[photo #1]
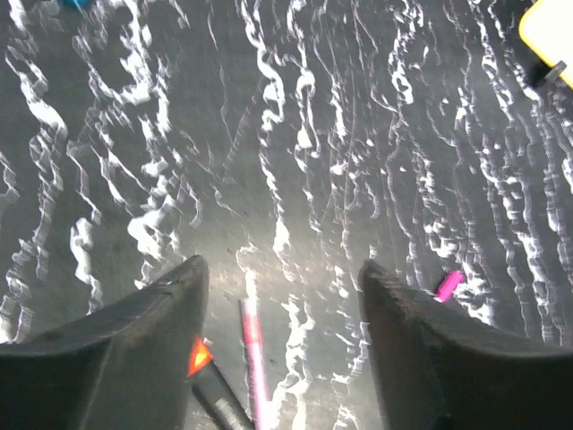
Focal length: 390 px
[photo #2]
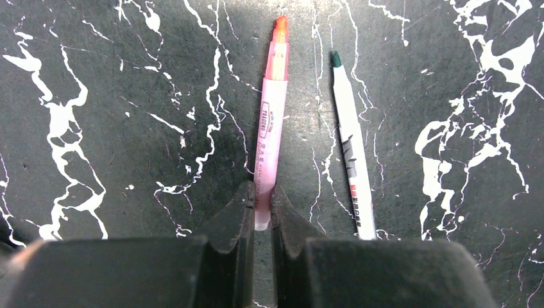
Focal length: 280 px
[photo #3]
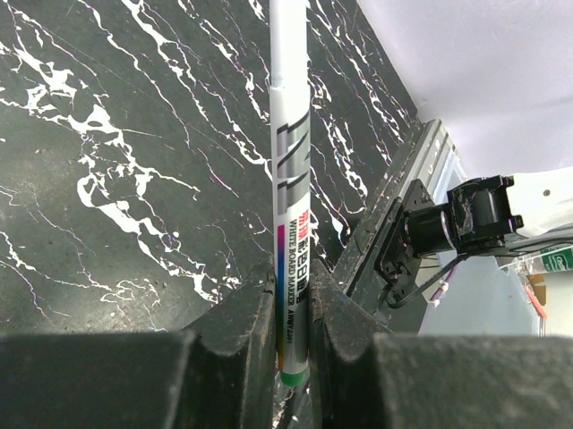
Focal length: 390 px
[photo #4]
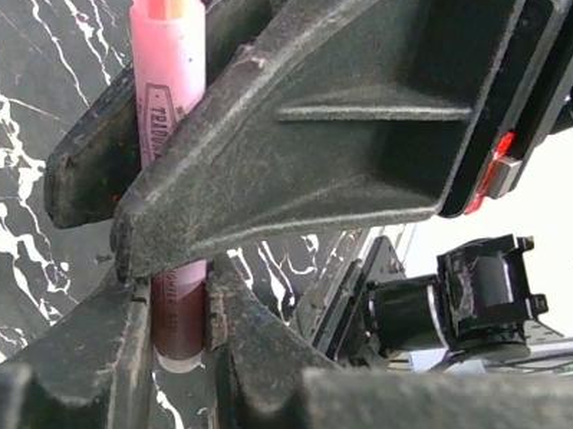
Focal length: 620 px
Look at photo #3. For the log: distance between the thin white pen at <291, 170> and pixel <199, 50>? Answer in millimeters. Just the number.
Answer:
306
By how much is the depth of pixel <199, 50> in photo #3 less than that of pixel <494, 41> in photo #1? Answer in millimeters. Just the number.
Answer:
198
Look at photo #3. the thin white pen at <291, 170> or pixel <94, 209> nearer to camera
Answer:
thin white pen at <291, 170>
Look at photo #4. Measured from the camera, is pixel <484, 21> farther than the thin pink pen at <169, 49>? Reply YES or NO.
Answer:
YES
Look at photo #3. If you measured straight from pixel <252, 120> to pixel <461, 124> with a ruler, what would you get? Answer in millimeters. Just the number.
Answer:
477
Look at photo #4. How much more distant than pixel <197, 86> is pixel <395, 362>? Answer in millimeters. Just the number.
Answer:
489
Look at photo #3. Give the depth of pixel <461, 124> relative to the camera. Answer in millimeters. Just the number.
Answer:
694
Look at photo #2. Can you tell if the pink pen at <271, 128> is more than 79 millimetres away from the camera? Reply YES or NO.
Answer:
YES
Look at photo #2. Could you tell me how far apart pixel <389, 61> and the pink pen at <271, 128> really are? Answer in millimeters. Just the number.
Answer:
65
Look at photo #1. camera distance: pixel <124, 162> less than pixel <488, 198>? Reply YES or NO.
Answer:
YES
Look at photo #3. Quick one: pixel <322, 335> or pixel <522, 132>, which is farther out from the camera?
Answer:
pixel <522, 132>
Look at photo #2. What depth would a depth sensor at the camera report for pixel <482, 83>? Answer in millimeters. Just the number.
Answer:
140
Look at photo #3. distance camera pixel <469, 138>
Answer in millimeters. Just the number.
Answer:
703
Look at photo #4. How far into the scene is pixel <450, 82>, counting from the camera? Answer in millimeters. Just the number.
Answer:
131
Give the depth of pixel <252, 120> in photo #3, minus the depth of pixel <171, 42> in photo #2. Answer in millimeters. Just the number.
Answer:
261
